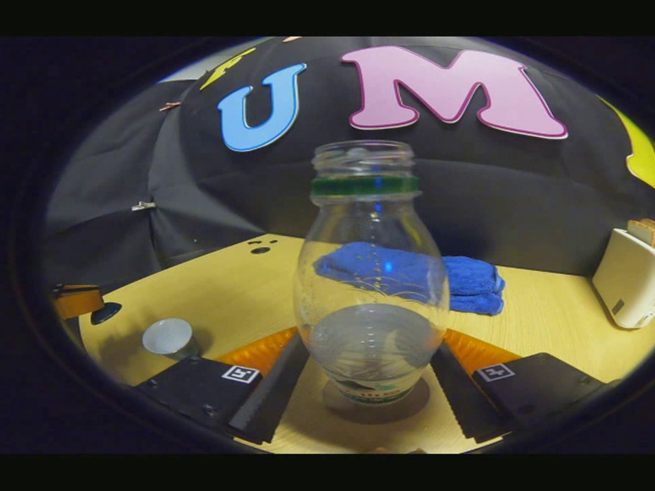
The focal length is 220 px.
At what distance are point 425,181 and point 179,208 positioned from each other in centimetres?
86.5

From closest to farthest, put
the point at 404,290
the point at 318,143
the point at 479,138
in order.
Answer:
the point at 404,290 < the point at 479,138 < the point at 318,143

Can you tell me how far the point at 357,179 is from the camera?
8.0 centimetres

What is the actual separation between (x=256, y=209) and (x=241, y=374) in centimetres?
72.3

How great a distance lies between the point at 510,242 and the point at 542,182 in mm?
176

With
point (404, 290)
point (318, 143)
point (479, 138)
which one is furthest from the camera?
point (318, 143)

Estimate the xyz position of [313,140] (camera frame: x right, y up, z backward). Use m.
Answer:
(-0.045, 0.312, -0.528)

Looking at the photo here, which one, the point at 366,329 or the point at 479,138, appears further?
the point at 479,138

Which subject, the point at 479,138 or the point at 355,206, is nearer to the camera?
the point at 355,206

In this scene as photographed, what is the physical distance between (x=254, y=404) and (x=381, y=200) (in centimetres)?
10.0

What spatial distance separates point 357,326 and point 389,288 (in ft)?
0.072

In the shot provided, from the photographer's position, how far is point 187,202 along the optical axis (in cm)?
74.5

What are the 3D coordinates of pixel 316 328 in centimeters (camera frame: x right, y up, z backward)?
(-0.5, -4.0, -9.1)

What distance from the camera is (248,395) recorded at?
0.206 feet

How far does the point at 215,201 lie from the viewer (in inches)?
29.84

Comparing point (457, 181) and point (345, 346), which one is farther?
point (457, 181)

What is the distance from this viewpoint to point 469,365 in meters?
0.075

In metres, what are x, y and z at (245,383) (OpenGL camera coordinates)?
(-0.035, -0.060, -0.069)

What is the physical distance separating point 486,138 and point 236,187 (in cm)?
74.2

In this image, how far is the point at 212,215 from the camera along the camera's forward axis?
78.0 cm

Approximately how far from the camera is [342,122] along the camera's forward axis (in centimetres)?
46.5

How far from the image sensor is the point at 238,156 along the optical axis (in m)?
0.654

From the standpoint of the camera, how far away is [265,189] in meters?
0.678
